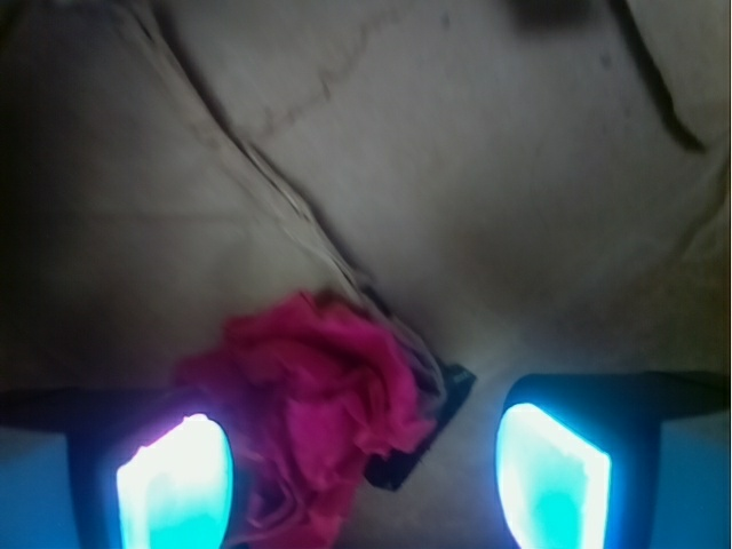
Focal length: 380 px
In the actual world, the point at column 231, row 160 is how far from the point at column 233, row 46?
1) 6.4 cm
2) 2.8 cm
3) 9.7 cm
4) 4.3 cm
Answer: 2
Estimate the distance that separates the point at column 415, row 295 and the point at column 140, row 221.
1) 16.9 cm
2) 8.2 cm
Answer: 2
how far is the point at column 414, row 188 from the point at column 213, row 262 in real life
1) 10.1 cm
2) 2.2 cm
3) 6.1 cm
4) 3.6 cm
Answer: 3
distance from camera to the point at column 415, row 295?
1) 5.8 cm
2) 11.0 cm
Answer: 2
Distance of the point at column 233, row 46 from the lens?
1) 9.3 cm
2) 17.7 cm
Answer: 1
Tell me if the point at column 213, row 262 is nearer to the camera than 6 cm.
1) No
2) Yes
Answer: 1
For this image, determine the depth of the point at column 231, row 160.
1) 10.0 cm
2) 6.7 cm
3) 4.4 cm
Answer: 1
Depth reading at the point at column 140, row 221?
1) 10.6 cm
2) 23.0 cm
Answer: 1
